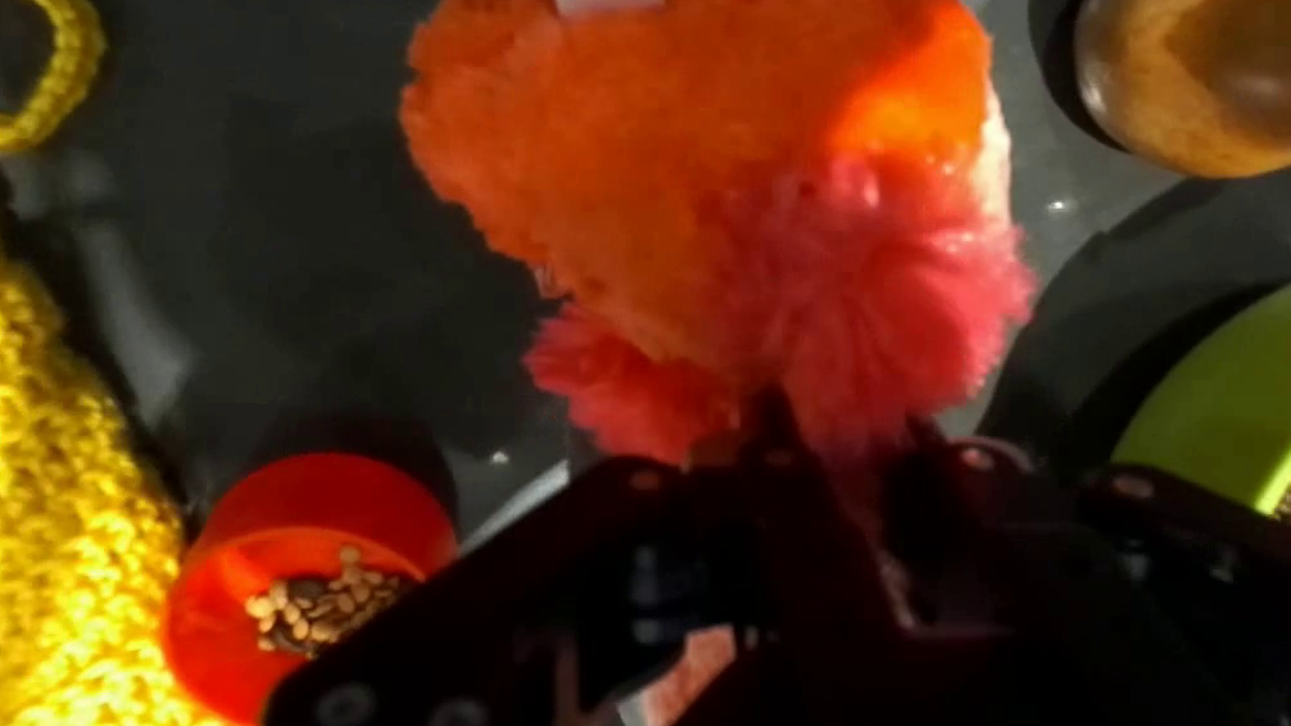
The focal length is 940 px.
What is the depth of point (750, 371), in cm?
12.9
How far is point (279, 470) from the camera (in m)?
0.220
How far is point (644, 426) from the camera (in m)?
0.142
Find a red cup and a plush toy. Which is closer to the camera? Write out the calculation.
Red cup: pixel (325, 500), depth: about 20.7 cm
Plush toy: pixel (724, 151), depth: about 12.6 cm
Compare the depths: 12.6 < 20.7
Closer: plush toy
